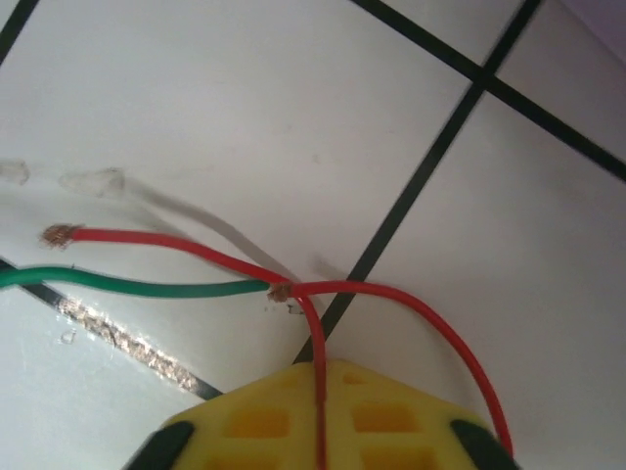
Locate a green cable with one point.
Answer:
[128,284]

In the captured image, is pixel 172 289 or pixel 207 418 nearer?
pixel 207 418

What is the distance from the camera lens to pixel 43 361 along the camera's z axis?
3.69 inches

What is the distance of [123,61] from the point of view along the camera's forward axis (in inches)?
3.55

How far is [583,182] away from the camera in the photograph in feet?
0.305

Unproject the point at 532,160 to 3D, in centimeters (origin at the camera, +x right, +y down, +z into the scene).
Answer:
(5.3, -1.9, 9.3)

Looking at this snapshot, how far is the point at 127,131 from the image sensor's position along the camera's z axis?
91mm

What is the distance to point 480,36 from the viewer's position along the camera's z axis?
91mm

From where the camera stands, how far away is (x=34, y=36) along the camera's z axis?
90 millimetres

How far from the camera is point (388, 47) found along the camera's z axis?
91 mm

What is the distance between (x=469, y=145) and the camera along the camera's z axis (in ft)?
0.302

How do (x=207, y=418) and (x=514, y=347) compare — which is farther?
(x=514, y=347)

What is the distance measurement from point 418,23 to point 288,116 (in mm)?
38

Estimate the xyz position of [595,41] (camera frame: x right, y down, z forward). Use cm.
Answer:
(6.7, -4.7, 9.1)

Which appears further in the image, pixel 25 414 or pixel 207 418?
pixel 25 414

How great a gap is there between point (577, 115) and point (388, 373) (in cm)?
7.7

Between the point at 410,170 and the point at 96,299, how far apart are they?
0.082 metres

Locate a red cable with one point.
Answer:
(391, 295)
